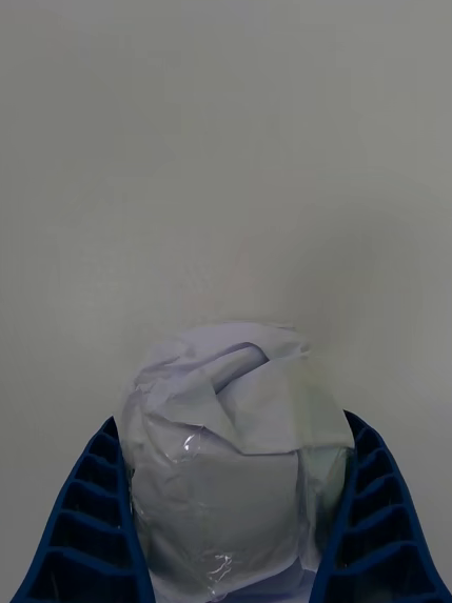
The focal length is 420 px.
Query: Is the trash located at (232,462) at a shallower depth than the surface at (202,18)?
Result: yes
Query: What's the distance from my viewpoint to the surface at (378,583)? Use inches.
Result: about 3.3 in
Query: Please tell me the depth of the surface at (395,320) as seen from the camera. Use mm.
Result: about 156 mm
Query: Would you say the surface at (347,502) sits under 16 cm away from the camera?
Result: yes
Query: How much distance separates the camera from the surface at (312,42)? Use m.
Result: about 0.155 m
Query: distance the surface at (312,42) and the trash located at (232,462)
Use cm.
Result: about 15.2 cm
